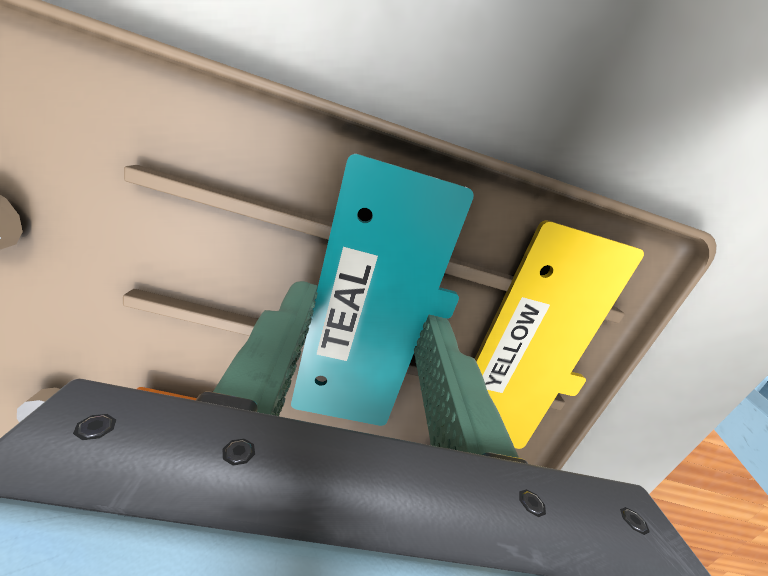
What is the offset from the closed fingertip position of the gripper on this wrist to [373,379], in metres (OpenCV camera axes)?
(0.002, 0.030, 0.009)

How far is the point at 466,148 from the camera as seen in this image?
0.128 meters

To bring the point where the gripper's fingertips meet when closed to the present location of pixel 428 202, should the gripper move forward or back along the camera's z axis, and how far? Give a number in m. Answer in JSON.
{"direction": "back", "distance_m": 0.024}

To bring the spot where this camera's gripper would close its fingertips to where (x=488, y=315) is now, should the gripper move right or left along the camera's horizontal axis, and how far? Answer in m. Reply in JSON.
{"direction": "right", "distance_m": 0.058}

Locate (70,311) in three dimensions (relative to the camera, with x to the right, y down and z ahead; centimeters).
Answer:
(-14.8, 1.1, 16.2)

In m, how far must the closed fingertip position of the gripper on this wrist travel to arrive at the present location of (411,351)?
0.025

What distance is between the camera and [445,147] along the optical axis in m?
0.127

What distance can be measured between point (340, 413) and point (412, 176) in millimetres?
115

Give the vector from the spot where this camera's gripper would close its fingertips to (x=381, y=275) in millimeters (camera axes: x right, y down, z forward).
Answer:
(6, -18, -12)

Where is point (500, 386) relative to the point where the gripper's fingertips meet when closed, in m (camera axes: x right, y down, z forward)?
(0.066, 0.036, 0.021)

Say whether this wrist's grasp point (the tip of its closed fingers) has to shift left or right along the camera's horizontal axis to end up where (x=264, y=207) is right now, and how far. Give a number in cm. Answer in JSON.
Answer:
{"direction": "left", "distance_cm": 4.1}

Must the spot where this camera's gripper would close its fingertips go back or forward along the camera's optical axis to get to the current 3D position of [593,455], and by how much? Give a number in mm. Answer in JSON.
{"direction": "forward", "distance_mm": 66}

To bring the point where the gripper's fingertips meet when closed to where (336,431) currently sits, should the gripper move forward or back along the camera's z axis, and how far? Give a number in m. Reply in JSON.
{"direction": "back", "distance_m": 0.090}

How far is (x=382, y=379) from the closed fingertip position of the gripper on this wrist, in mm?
32

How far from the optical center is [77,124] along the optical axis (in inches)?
5.14

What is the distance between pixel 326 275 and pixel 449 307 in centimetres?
5.3

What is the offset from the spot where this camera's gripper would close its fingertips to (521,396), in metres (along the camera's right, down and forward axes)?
(0.077, 0.042, 0.024)

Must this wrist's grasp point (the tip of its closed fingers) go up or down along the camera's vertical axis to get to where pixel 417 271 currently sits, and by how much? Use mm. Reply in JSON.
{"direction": "up", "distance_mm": 20}

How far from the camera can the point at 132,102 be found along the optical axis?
0.420 feet

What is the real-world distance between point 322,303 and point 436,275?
1.92 inches
